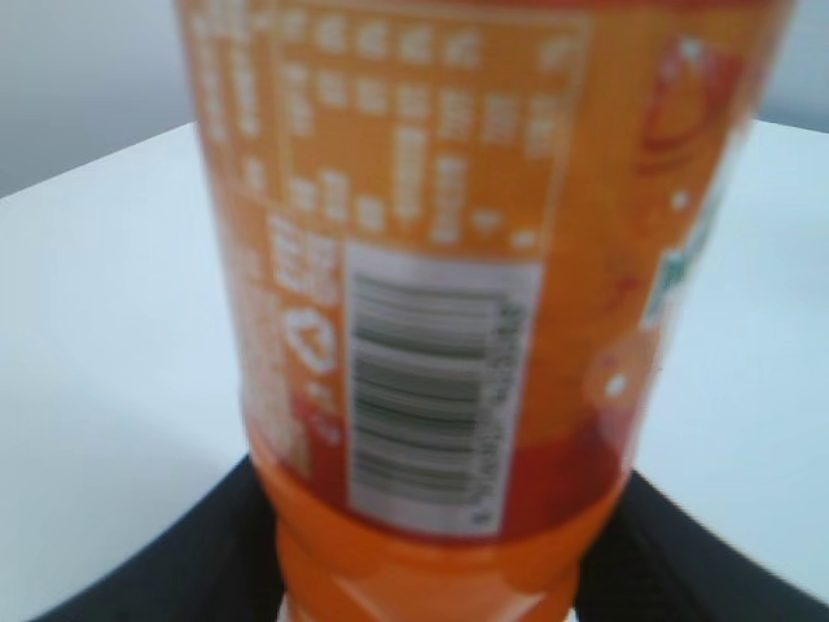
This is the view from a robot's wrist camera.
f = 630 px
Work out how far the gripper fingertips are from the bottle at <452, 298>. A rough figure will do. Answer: About 8 cm
